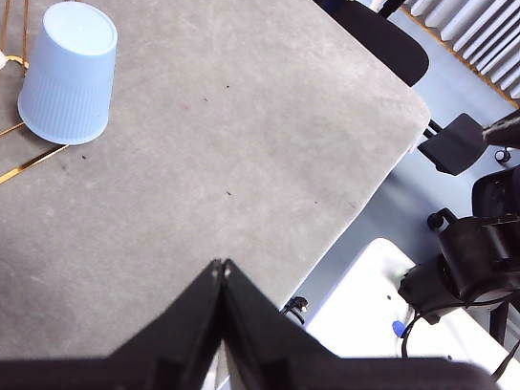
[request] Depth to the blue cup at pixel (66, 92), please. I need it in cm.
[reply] Approximately 36.4 centimeters.
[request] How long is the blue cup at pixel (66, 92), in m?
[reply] I make the blue cup at pixel (66, 92) about 0.130 meters.
